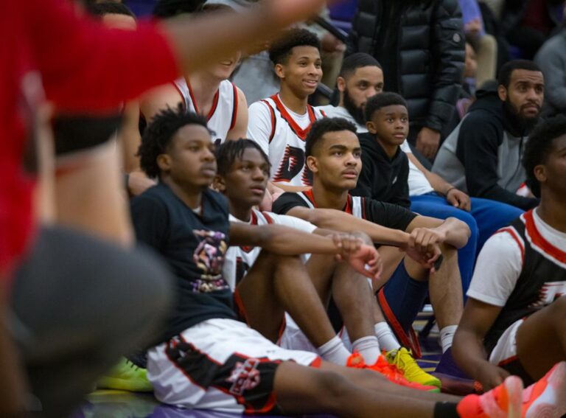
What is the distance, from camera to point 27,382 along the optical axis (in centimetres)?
273

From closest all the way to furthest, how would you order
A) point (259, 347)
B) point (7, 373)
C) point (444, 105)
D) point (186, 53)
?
1. point (7, 373)
2. point (186, 53)
3. point (259, 347)
4. point (444, 105)

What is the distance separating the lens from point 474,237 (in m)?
9.57

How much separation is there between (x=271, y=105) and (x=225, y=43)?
6.73m

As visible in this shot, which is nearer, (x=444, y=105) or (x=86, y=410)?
(x=86, y=410)

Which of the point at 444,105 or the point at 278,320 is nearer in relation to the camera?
the point at 278,320

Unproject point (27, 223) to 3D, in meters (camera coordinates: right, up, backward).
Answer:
(-0.38, -0.02, -2.59)

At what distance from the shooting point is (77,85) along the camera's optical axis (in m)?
2.84

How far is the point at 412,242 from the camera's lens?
307 inches

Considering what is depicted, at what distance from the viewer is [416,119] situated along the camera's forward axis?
12020mm

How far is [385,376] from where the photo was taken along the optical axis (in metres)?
6.82

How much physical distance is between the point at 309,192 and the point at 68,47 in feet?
19.5

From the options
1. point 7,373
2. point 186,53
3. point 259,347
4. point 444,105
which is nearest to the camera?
point 7,373

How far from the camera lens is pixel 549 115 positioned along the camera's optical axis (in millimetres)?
13059

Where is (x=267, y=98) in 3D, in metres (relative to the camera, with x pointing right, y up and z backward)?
(-0.09, 0.62, -9.87)

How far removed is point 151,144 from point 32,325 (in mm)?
4320

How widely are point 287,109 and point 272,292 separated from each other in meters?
2.70

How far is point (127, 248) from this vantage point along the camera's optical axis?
2876 mm

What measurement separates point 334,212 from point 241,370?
1934 millimetres

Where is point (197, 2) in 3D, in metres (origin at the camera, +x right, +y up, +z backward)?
(-0.53, 1.29, -11.00)

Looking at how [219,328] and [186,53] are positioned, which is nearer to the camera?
[186,53]

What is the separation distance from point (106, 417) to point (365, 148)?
147 inches

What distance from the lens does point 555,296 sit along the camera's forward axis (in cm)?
693
